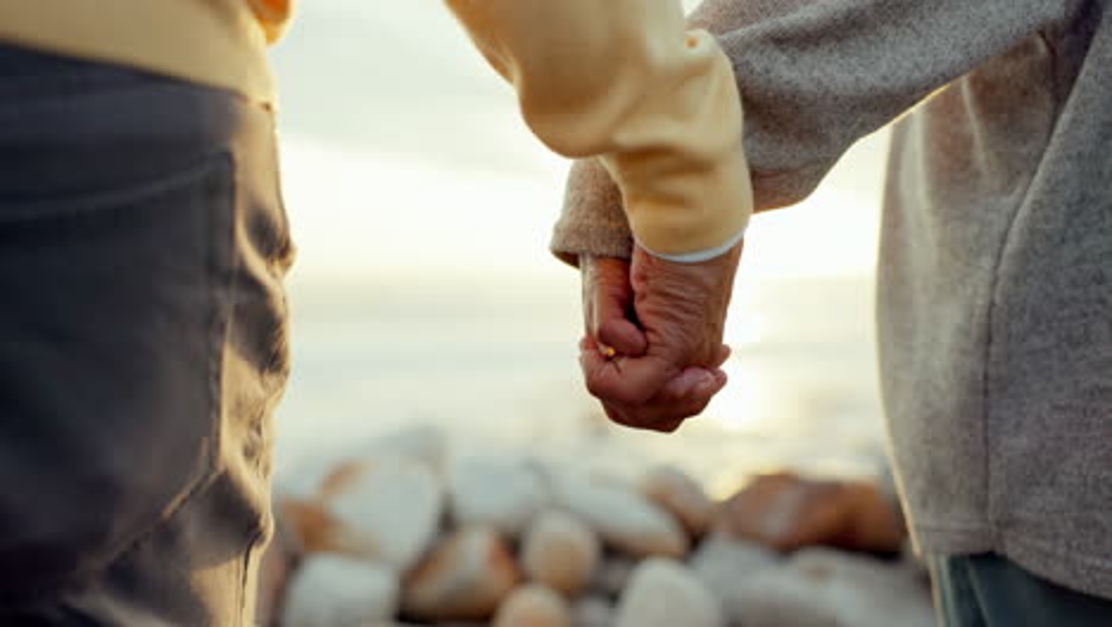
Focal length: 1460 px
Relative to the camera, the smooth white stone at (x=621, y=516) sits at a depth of 92.7 inches.
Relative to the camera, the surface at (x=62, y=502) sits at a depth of 29.8 inches.
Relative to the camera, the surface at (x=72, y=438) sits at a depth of 29.9 inches.
